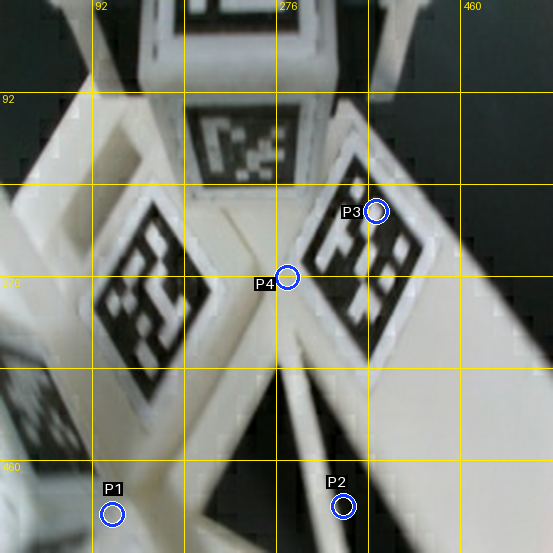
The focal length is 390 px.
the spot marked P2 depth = 166mm.
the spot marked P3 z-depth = 94mm.
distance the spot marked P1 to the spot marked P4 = 49mm.
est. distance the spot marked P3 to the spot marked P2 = 96mm.
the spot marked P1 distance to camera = 85mm.
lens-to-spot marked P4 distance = 93mm.
